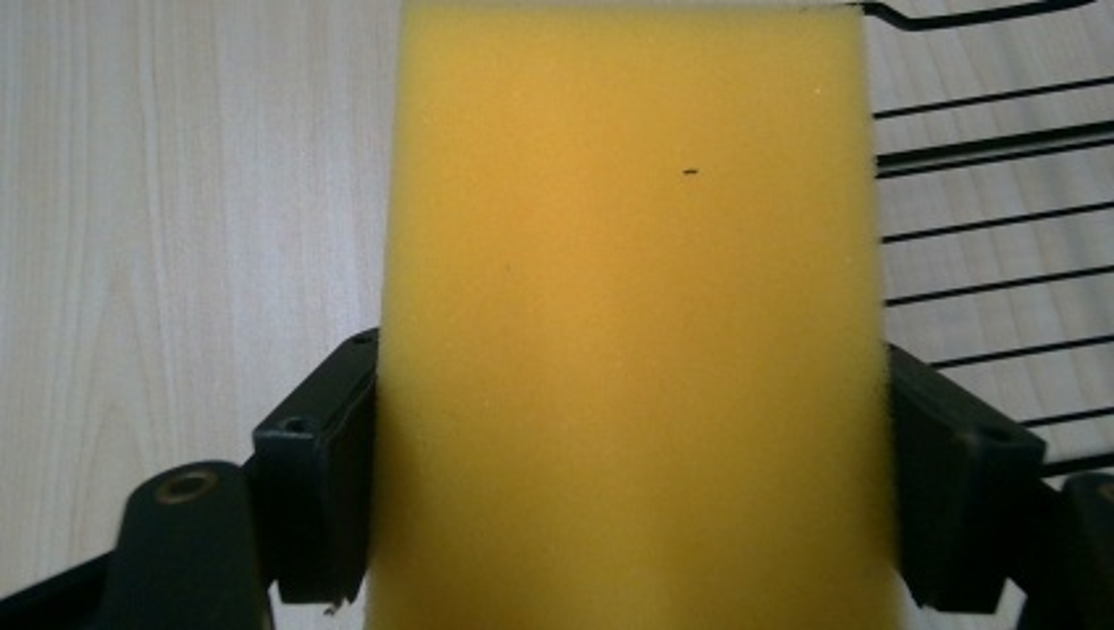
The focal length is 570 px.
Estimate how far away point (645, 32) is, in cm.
7.9
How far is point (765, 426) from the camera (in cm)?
7.2
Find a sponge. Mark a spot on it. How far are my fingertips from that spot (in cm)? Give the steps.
Where the fingertips would meet: at (600, 358), depth ≈ 11.2 cm
Sponge: at (631, 326), depth ≈ 7.3 cm
Ahead = object depth - fingertip depth = 7.3 - 11.2 = -3.9 cm
Right of the fingertips ≈ 0.1 cm
Down from the fingertips ≈ -0.7 cm
Distance = √(ahead² + right² + down²) = √((-3.9)² + 0.1² + (-0.7)²) = 4.0 cm
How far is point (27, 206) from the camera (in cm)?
19.1
